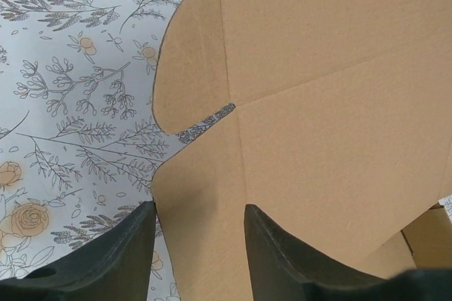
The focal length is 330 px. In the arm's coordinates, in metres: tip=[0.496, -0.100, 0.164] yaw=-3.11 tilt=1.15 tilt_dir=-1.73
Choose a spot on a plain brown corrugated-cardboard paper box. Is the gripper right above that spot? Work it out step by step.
Plain brown corrugated-cardboard paper box: at (362, 72)
Where the gripper would land: (194, 210)
Gap right in the image ≈ 0.109 m
Gap up in the image ≈ 0.091 m
Image right, in the arm's axes = (cos(yaw), sin(yaw)) = (cos(-3.11), sin(-3.11)) = (-1.000, -0.032)
Image up, in the arm's axes = (-sin(yaw), cos(yaw)) = (0.032, -1.000)
Move = gap right × image right + gap up × image up = 0.109 × (-1.000, -0.032) + 0.091 × (0.032, -1.000) = (-0.106, -0.094) m
New position = tip + move = (0.496, -0.100) + (-0.106, -0.094) = (0.390, -0.194) m
Distance to move = √((-0.106)² + (-0.094)²) = 0.142 m
Lined up (within 0.02 m)? 0.142 ≥ 0.02, so no
